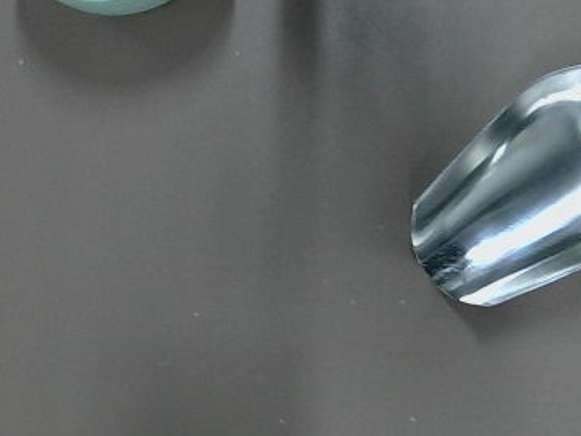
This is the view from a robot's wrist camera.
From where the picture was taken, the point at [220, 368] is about 40.7 cm away.
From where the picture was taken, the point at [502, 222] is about 38.8 cm away.
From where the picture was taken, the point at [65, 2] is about 42.3 cm away.
